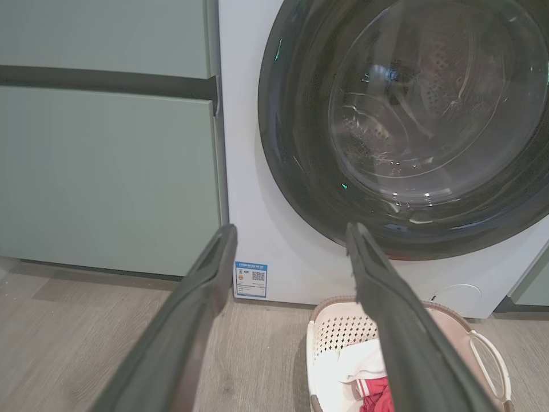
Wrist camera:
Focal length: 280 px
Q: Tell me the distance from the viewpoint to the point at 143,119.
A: 44.1 centimeters
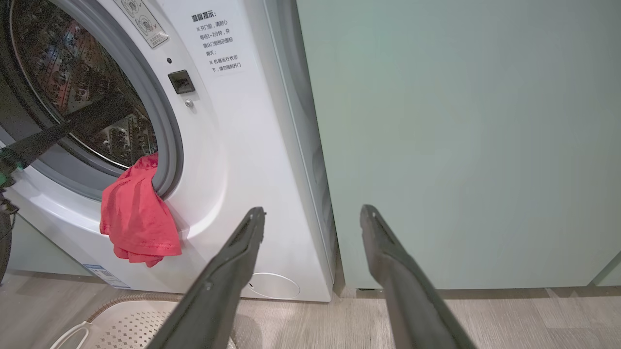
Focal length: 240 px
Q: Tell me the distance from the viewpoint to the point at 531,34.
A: 17.5 centimeters
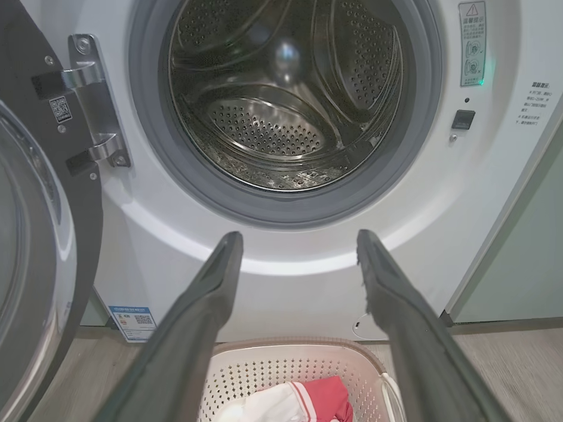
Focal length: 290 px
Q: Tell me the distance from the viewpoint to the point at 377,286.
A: 8.1 centimeters
